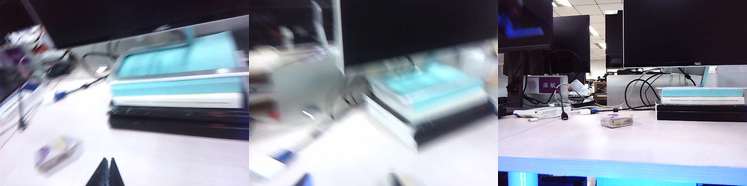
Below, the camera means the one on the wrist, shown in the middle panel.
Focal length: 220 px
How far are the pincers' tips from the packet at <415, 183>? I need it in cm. About 32.6 cm
